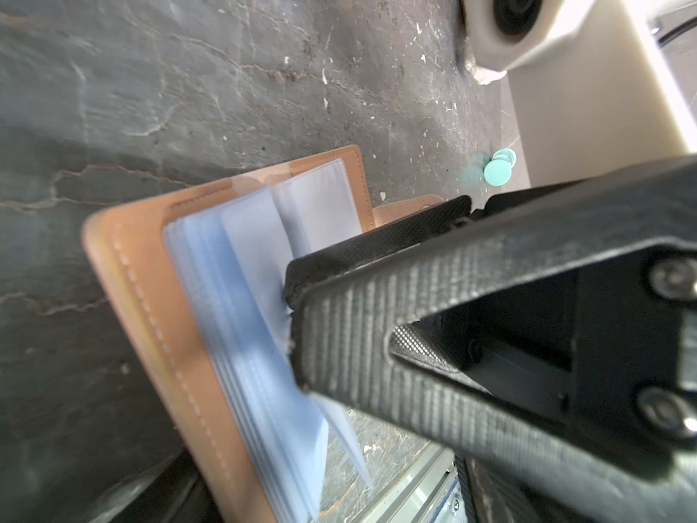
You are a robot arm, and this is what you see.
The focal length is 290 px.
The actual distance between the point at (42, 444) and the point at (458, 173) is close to 41 centimetres.
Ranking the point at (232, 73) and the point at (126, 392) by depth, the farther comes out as the point at (232, 73).
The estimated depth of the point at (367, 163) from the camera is 20 centimetres.
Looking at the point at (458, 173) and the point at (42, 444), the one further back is the point at (458, 173).
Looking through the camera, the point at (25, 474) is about 7 centimetres away.
